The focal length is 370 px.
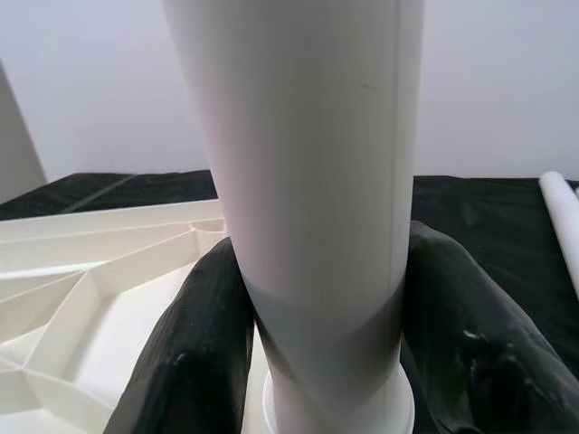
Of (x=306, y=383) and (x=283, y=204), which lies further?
(x=306, y=383)

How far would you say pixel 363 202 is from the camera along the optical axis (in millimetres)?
58

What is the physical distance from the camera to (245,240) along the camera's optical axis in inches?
2.53

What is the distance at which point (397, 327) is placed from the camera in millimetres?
77

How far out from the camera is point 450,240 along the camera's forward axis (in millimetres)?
73

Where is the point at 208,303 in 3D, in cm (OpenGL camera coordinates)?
(-1.4, -1.6, -6.3)

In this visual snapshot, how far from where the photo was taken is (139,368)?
61 millimetres

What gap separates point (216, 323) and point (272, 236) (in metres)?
0.017

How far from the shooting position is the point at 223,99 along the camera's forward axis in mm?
55

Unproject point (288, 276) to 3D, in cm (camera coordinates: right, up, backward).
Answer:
(-0.1, -1.1, -6.3)

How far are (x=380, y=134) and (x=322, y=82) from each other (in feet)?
0.040

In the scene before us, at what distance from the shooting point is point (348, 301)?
2.56 inches

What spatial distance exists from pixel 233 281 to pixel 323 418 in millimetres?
40

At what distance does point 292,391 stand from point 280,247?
0.131 ft

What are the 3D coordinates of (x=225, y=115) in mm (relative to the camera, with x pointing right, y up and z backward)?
(-10, 15, -55)

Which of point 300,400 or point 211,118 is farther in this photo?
point 300,400

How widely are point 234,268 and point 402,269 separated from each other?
0.106 ft

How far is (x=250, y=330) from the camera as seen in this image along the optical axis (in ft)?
0.244

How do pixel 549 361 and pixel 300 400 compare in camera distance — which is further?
pixel 300 400

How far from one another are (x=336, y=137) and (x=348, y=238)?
0.054ft

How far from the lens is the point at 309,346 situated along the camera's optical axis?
0.233ft
